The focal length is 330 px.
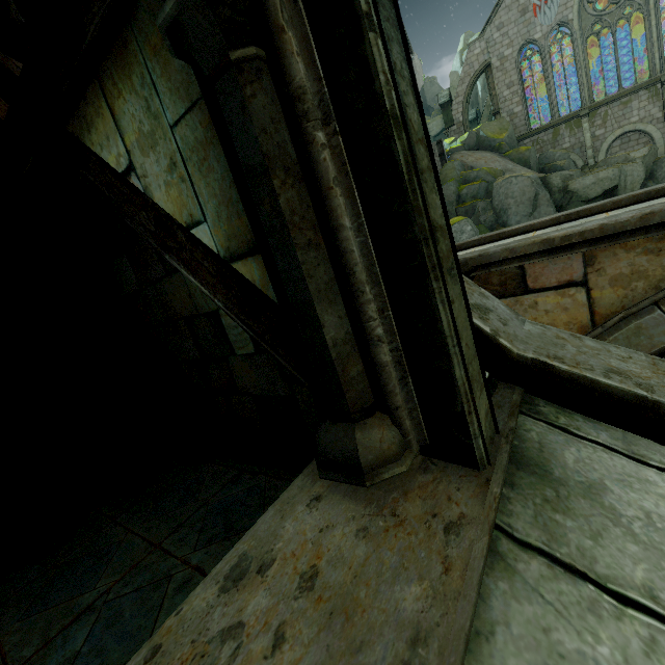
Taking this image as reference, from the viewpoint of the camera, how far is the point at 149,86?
1.51 meters

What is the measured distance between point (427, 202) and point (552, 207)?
2329 cm

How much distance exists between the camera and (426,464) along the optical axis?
1299 mm

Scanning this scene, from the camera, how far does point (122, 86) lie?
161 centimetres

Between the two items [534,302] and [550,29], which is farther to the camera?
[550,29]

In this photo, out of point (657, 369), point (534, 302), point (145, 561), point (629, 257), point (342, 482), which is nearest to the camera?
point (342, 482)

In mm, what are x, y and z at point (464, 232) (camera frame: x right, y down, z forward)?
(7981, -6041, 20031)

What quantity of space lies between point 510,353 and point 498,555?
3.19 feet

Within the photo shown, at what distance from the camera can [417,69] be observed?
6456 cm

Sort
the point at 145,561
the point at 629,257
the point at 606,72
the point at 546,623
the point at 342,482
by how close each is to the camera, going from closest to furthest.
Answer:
the point at 546,623 → the point at 342,482 → the point at 145,561 → the point at 629,257 → the point at 606,72

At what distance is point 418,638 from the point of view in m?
0.78

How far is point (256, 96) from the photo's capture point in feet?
3.31

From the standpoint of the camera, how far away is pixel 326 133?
42.1 inches

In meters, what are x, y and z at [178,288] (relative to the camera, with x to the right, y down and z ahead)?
(-1.43, -0.41, 3.07)

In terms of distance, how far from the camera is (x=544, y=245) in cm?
488

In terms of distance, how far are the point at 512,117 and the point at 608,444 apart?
38747 mm

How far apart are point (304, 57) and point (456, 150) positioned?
34.2m

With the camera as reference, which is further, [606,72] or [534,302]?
[606,72]

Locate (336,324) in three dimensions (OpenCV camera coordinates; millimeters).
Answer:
(13, -27, 1165)

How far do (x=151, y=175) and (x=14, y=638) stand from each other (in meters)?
2.99

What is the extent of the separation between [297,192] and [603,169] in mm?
24567

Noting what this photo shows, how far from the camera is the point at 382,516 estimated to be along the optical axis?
1109 mm

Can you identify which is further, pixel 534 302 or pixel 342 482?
pixel 534 302
